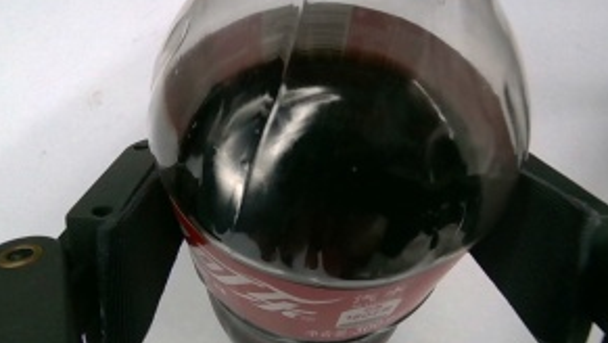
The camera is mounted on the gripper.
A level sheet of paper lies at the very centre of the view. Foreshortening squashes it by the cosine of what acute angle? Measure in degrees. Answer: 30°
